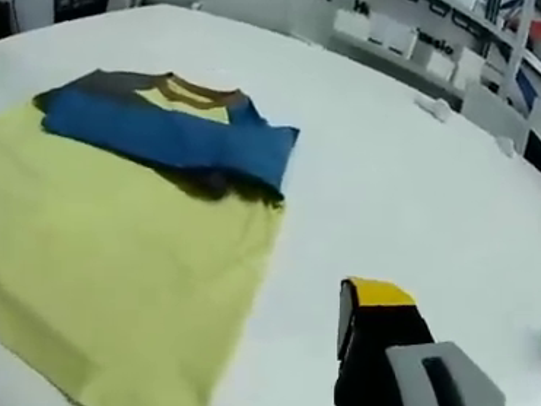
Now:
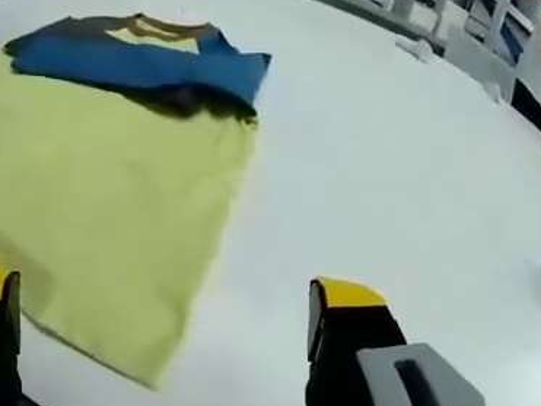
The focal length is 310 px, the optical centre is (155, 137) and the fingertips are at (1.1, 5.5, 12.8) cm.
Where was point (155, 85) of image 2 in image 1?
[186, 165]
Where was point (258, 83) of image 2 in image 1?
[286, 163]
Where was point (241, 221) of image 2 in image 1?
[265, 304]
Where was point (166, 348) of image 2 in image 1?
out of view
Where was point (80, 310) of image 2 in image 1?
[111, 388]
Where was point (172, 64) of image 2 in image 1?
[203, 139]
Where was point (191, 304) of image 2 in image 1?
[214, 385]
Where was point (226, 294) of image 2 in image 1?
[246, 375]
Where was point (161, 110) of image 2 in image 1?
[191, 190]
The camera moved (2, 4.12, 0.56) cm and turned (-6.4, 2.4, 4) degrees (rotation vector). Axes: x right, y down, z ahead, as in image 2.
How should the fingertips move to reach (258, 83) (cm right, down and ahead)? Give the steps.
In image 1: (286, 163)
Lens distortion: small
With the camera's turn undone = (286, 163) rotated by (6.4, -2.4, -4) degrees = (271, 120)
Parallax in y = 120 - 83 = 37 px
Pixels from centre = 120 - 137 = -17 px
Depth = (focal length * move down - pixels from centre * move ahead) / parallax = (310 * 4.12 - (-17) * 0.56) / 37 = (1277.2 - (-9.52)) / 37 = 1286.72 / 37 = 34.8 cm
Right of the camera ~ 12.2 cm
Down from the camera ~ -6.4 cm
From the fingertips = (right, down, depth) - fingertips = (12.2, -6.4, 34.8) - (1.1, 5.5, 12.8) = (11.1, -11.9, 22.0) cm
Is that point where the fingertips would close? no
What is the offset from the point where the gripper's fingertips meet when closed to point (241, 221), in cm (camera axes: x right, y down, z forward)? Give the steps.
In image 1: (265, 304)
Lens distortion: too large to triangulate
Depth by eye ~ 20.8 cm
Right of the camera ~ 6.1 cm
Down from the camera ~ 5.9 cm
From the fingertips = (right, down, depth) - fingertips = (6.1, 5.9, 20.8) - (1.1, 5.5, 12.8) = (5.0, 0.4, 8.0) cm
Is that point where the fingertips would close? no
